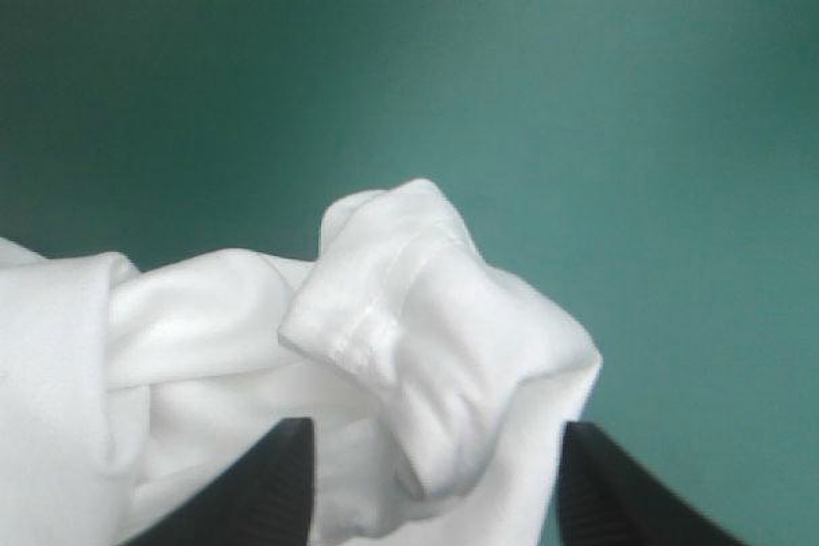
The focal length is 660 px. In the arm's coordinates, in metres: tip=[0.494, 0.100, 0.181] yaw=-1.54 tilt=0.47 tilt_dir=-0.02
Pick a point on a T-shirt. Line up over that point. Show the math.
T-shirt: pixel (405, 349)
Going straight down, the gripper lands at: (435, 460)
Error right in the picture: about -0.006 m
Error up in the picture: about 0.021 m
Picture right, in the arm's axes = (cos(yaw), sin(yaw)) = (cos(-1.54), sin(-1.54)) = (0.031, -1.000)
Picture up, in the arm's axes = (-sin(yaw), cos(yaw)) = (1.000, 0.031)
Move = error right * picture right + error up * picture up = -0.006 * (0.031, -1.000) + 0.021 * (1.000, 0.031) = (0.021, 0.007) m
Target = tip + move = (0.494, 0.100) + (0.021, 0.007) = (0.515, 0.107) m
Length of the move = sqrt(0.021^2 + 0.007^2) = 0.022 m
Lined up to begin with (within 0.02 m)? 0.022 >= 0.02, so no
